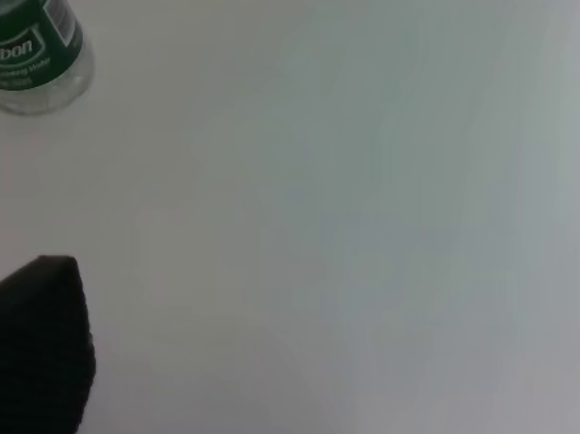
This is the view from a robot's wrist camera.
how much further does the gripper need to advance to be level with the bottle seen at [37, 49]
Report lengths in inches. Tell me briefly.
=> To be level with the bottle seen at [37, 49], the gripper must still advance 9.9 in.
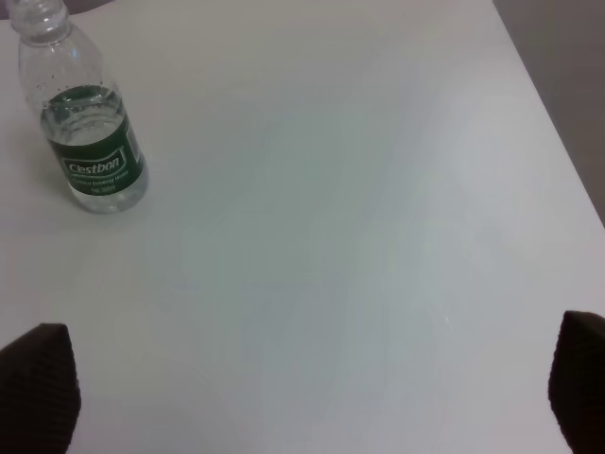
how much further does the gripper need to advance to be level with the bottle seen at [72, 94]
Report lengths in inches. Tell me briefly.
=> To be level with the bottle seen at [72, 94], the gripper must still advance 11.0 in.
